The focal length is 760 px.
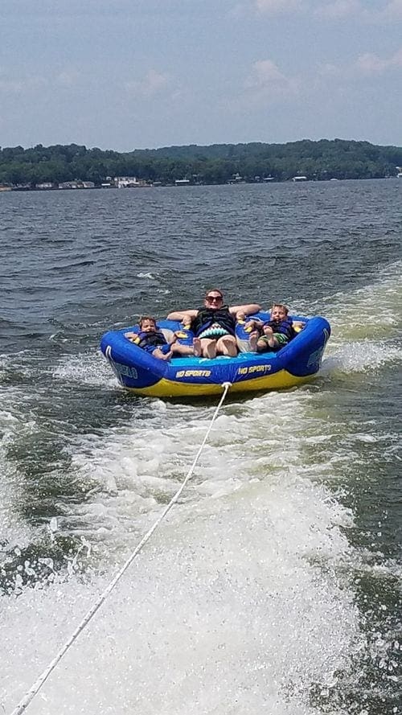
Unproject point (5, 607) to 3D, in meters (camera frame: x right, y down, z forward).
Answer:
(-1.06, 1.35, 4.09)

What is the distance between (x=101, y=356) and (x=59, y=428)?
277 centimetres

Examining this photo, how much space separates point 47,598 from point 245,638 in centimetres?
113

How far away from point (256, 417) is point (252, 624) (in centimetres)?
324

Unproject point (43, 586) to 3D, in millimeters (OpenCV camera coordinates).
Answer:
(-889, 1295, 4273)

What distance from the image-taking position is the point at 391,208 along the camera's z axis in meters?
41.0

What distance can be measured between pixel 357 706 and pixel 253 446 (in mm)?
2974

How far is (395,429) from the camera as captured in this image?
656 cm

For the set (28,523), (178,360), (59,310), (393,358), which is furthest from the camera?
(59,310)

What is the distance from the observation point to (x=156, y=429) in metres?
6.75

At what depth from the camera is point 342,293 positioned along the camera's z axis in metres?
13.2

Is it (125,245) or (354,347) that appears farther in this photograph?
(125,245)

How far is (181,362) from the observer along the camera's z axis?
7410 mm

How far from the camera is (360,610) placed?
4.02 metres

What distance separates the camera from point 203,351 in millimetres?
7656

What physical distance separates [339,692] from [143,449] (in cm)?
309

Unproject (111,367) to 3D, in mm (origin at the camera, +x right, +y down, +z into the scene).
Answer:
(-958, 103, 8078)

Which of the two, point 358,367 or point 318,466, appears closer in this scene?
point 318,466

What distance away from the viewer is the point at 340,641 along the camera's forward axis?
3.78 meters

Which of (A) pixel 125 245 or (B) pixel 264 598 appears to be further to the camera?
(A) pixel 125 245

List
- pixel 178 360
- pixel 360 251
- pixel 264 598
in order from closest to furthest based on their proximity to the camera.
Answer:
pixel 264 598
pixel 178 360
pixel 360 251

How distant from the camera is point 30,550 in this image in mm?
4691

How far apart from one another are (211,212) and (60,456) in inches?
1444
